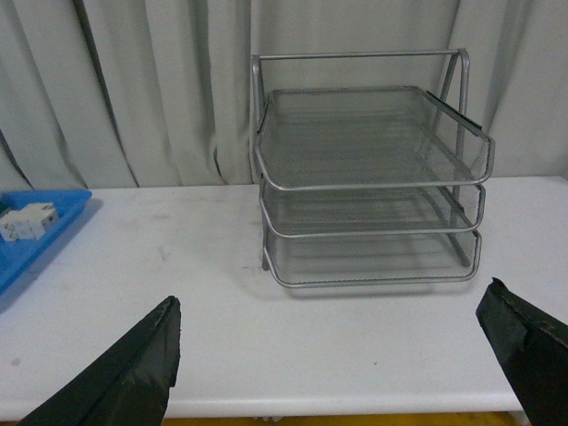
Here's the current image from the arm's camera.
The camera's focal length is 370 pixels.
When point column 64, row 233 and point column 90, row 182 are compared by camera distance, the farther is point column 90, row 182.
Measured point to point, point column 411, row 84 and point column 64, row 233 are 0.65 m apart.
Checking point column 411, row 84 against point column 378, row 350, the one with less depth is point column 378, row 350.
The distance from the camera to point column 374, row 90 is 0.66 m.
